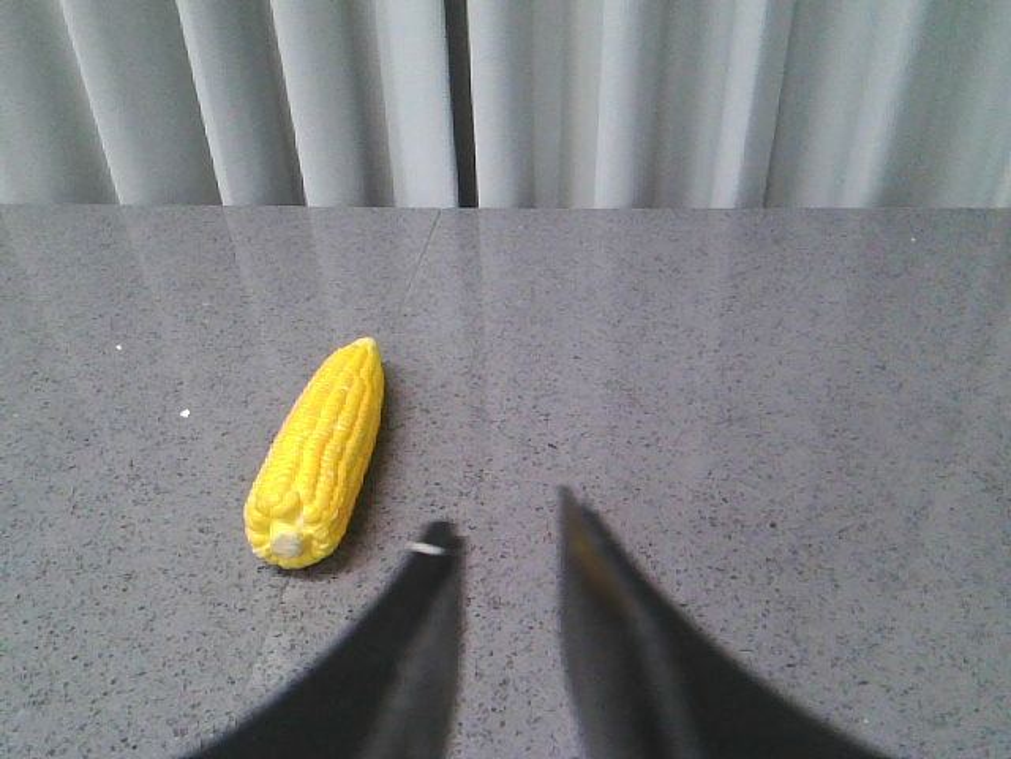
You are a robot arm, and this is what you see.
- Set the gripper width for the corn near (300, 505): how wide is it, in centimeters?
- Roughly 4.6cm.
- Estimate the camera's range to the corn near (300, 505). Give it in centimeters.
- Roughly 35.6cm.
